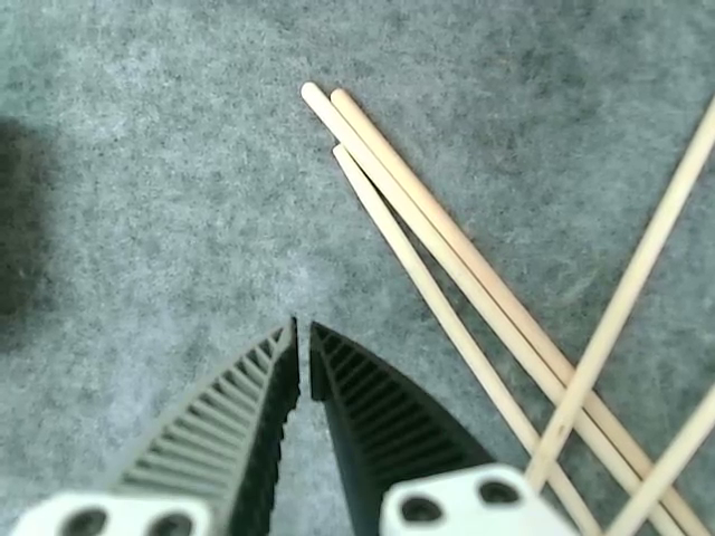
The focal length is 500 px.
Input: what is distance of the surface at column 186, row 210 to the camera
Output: 0.160 meters
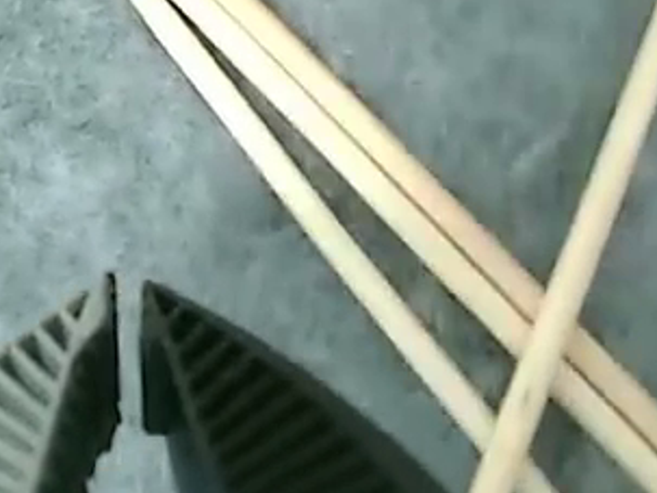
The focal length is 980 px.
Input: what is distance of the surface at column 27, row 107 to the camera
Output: 0.167 meters
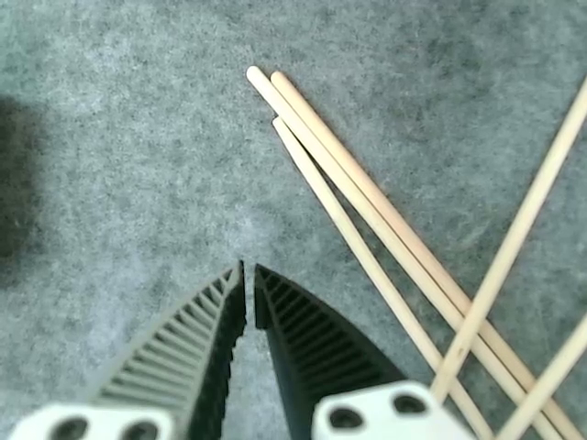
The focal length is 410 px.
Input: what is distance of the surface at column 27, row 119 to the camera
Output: 0.163 meters
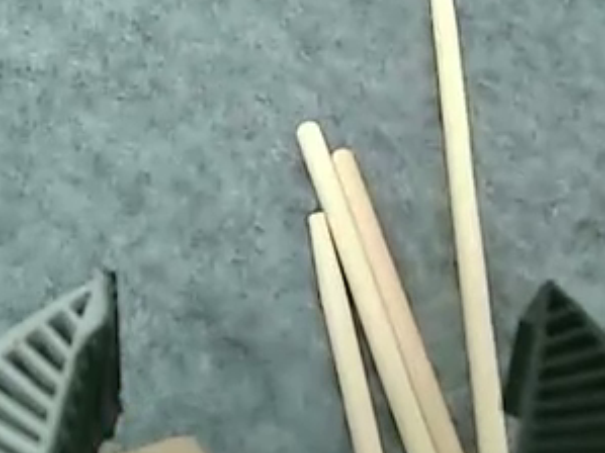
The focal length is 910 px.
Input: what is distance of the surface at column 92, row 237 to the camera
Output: 0.192 meters
